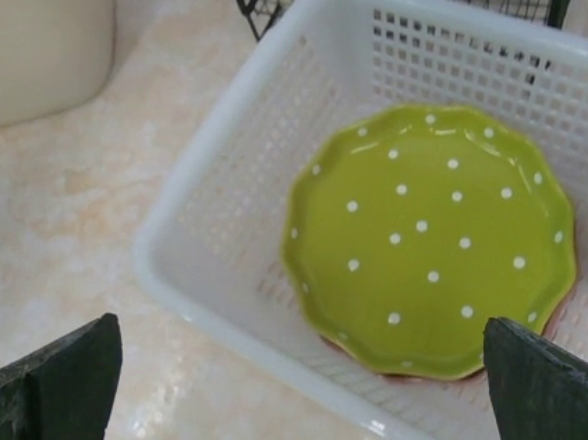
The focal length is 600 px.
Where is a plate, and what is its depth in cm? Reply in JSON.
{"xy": [429, 236], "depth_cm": 41.7}
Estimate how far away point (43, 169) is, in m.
0.555
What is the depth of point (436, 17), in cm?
40.1
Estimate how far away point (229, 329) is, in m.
0.342
